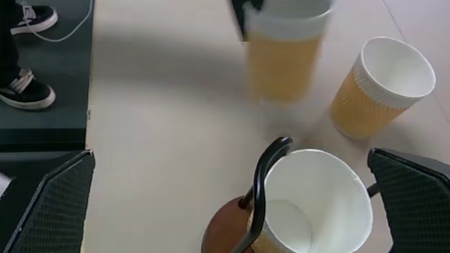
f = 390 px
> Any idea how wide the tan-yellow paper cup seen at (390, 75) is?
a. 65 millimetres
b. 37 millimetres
a
